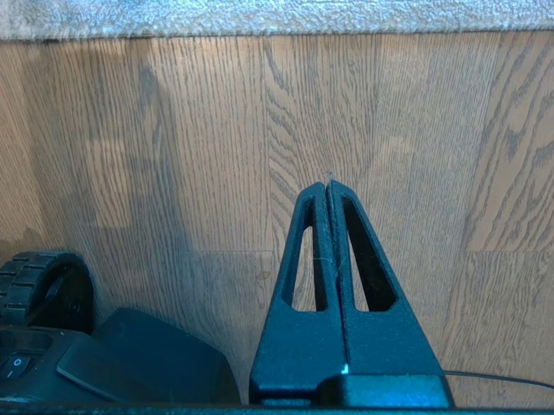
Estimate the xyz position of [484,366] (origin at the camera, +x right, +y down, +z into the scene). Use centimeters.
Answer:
(31.8, 24.4, 55.0)

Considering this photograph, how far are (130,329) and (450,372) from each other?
475 millimetres

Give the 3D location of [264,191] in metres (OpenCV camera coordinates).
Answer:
(-0.015, -0.020, 0.471)

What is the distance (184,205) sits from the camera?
0.49 metres

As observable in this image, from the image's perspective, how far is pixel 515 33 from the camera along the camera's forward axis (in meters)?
0.37

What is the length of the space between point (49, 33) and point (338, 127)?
325 mm

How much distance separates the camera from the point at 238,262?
1.696 feet

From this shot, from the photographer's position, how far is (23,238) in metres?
0.53

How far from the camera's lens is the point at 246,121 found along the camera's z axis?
1.437ft

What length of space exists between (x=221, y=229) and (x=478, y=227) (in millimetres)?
332

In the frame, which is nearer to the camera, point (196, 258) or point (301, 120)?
point (301, 120)

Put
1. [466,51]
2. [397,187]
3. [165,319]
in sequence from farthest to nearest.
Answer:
[165,319]
[397,187]
[466,51]

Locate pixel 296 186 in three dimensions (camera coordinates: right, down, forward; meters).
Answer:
(0.025, -0.026, 0.464)

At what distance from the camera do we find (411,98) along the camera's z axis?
40.8 centimetres

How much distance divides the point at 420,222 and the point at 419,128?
0.12 meters

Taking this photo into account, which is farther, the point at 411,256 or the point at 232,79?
the point at 411,256

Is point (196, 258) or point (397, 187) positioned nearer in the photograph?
point (397, 187)

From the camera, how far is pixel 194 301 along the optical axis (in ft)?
1.81

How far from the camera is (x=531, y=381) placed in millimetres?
559

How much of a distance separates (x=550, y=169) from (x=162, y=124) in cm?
46.5

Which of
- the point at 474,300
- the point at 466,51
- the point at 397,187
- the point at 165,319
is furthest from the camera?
the point at 165,319

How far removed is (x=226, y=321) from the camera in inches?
22.02
